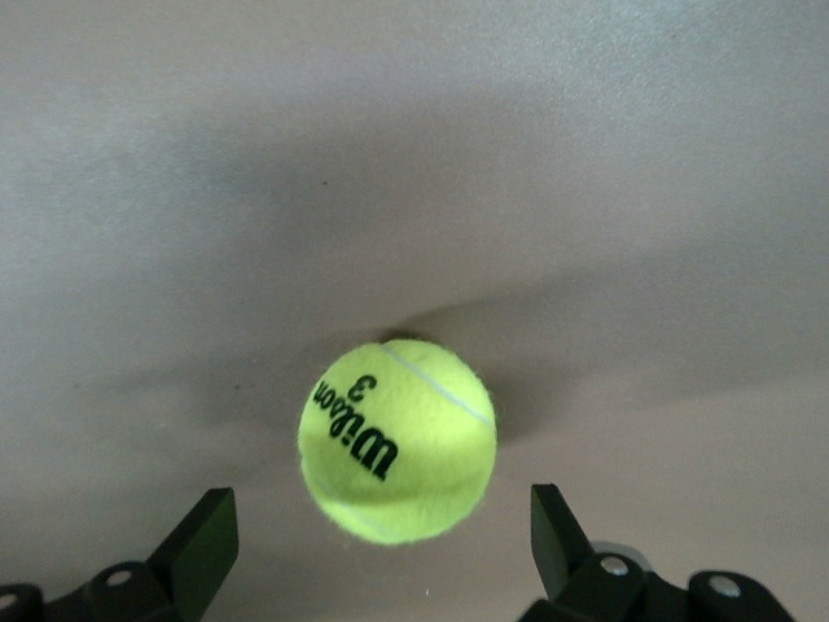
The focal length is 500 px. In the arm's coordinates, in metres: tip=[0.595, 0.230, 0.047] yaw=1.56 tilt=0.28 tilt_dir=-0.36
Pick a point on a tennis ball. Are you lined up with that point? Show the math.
Tennis ball: at (397, 438)
Where the gripper would land: (384, 495)
Error right in the picture: about 0.006 m
Error up in the picture: about 0.027 m
Picture right, in the arm's axes = (cos(yaw), sin(yaw)) = (cos(1.56), sin(1.56)) = (0.011, 1.000)
Picture up, in the arm's axes = (-sin(yaw), cos(yaw)) = (-1.000, 0.011)
Move = error right * picture right + error up * picture up = 0.006 * (0.011, 1.000) + 0.027 * (-1.000, 0.011) = (-0.027, 0.006) m
Goal = tip + move = (0.595, 0.230) + (-0.027, 0.006) = (0.568, 0.236) m
Length of the move = sqrt((-0.027)^2 + 0.006^2) = 0.028 m
Lined up (within 0.02 m)? 0.028 >= 0.02, so no
